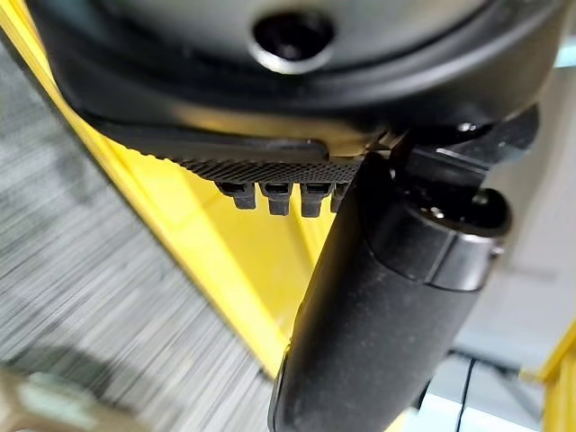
From where the picture was taken, point 34,358 is about 0.542 m away.
Point 187,296 and point 34,358 sit about 0.335 m from each other.
From the lens, point 472,89 is about 0.045 m away.
In this photo, of point 449,341 and point 187,296, the one closer to the camera is point 449,341.
Taking depth into account, point 126,351 and point 171,392 are 0.231 m apart.
In camera coordinates, point 373,300 has a depth of 0.067 m.
Point 126,351 sits 0.688 m from the camera.
From the viewpoint of this photo, point 171,392 is 0.818 m away.
